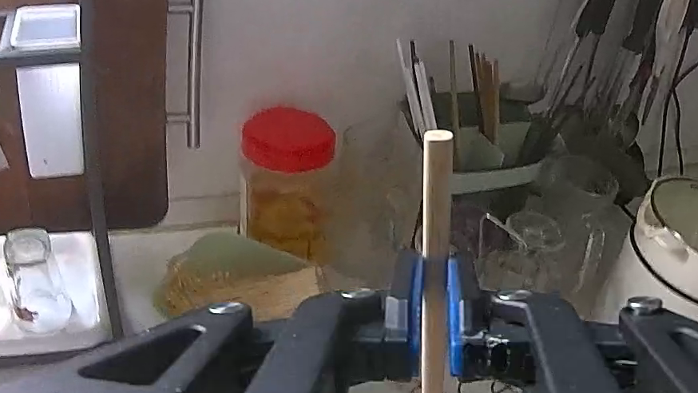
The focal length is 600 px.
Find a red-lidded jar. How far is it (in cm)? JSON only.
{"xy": [287, 145], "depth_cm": 54.2}
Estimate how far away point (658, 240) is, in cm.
53.6
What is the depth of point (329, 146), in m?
0.57
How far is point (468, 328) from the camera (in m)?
0.10
